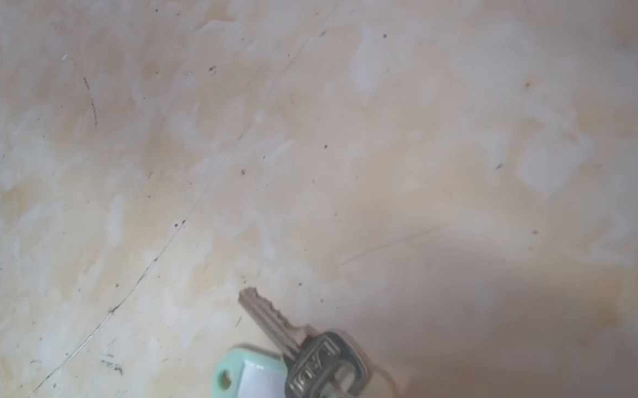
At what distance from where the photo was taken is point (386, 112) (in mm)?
129

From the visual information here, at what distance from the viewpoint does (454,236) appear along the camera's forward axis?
0.107 meters

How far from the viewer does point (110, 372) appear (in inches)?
5.88

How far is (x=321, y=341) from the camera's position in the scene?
4.23 inches

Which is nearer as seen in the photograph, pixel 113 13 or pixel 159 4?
pixel 159 4

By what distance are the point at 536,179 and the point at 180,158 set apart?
139 mm

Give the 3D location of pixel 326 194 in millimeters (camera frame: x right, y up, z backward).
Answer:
(2, 1, -129)

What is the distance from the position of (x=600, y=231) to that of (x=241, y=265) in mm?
107

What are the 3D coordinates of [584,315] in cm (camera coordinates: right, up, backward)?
(6.2, -2.6, -8.9)

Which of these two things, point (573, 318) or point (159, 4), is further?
point (159, 4)

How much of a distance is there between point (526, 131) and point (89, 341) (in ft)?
0.627

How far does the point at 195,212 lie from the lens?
0.154 meters

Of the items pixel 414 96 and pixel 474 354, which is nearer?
pixel 474 354

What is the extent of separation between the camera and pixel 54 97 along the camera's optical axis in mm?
245

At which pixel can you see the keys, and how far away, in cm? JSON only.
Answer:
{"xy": [317, 373], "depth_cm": 10.4}

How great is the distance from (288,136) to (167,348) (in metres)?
0.093

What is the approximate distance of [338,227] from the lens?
0.123 meters

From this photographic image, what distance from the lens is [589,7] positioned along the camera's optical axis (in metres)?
0.111
